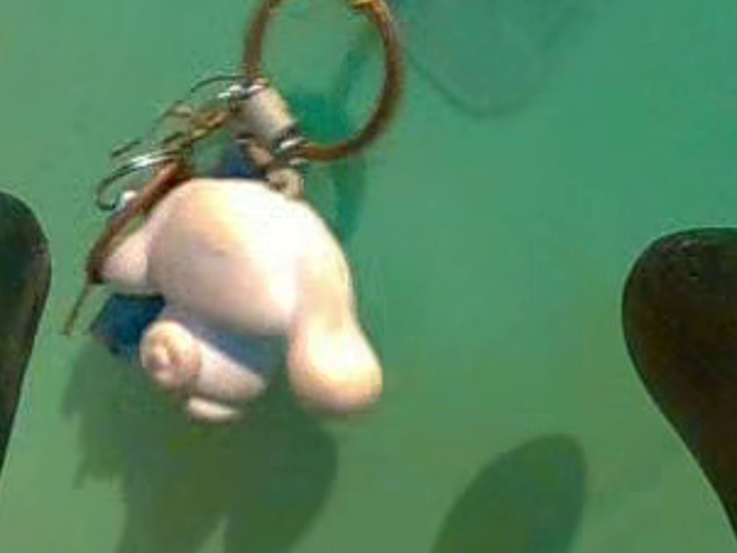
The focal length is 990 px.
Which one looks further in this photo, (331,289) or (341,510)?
(341,510)

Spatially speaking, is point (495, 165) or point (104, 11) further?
point (104, 11)

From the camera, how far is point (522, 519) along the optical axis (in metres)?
0.155

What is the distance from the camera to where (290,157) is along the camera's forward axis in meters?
0.148

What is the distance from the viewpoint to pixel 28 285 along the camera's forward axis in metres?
0.091

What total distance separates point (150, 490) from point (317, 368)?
0.104m

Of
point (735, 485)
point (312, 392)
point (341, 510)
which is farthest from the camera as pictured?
point (341, 510)

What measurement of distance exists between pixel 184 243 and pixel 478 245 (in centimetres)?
4.5

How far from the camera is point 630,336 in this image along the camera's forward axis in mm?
111

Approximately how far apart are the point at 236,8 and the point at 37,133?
8.1 cm

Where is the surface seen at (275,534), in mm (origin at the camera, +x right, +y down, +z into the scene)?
(-20, 52, 198)

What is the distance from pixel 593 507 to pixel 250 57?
0.089 m

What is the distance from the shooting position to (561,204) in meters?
0.139

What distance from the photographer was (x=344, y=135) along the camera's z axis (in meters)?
0.157

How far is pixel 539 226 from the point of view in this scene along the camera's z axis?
142mm

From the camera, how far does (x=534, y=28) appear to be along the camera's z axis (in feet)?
0.442

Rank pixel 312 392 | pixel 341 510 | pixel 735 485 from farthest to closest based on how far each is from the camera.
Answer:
pixel 341 510
pixel 312 392
pixel 735 485

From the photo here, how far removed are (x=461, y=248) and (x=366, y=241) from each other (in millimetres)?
18

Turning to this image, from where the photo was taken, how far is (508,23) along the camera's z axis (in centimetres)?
13.7

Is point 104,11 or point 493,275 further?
point 104,11

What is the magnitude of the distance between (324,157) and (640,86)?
0.165 ft

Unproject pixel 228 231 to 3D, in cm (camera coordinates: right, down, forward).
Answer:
(-2.2, -0.7, 14.5)

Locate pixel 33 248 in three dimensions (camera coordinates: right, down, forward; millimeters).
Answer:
(-34, -3, 94)
